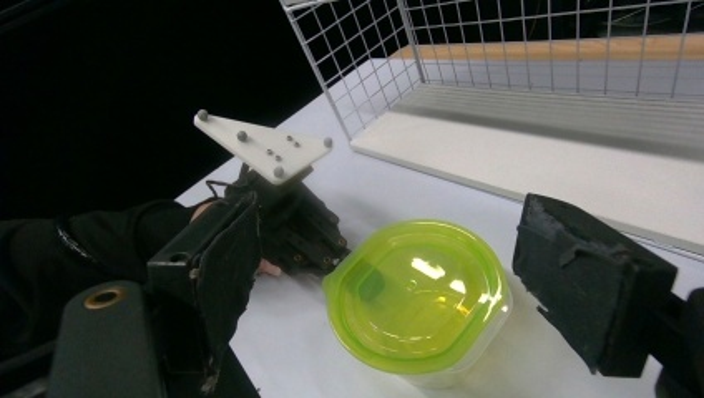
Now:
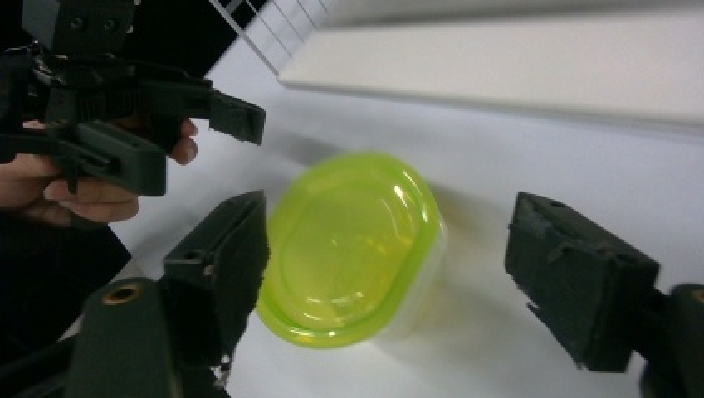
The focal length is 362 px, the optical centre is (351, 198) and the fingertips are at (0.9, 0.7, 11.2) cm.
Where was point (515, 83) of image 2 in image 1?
[568, 191]
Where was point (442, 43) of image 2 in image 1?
[504, 145]
